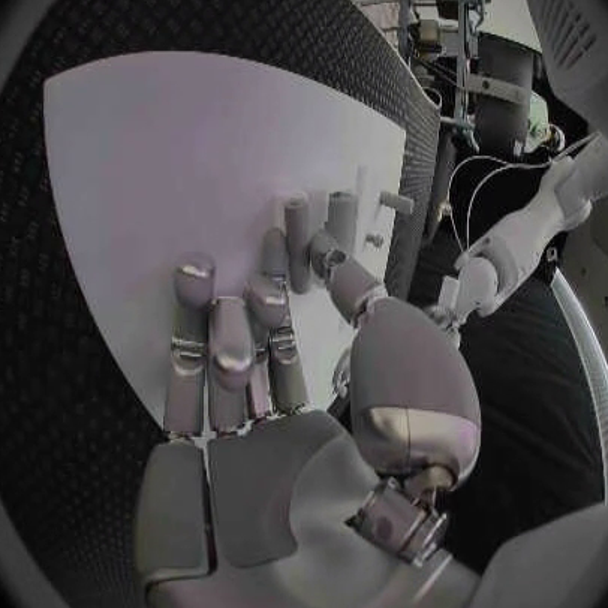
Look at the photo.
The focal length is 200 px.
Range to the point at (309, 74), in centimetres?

10.6 cm

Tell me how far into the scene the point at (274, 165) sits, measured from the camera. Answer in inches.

4.5 in

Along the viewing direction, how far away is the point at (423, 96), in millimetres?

290 mm

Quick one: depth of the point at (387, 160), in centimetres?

22.9 cm

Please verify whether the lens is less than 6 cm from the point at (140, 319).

no

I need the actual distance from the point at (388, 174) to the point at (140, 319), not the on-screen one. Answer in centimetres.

30.2 cm

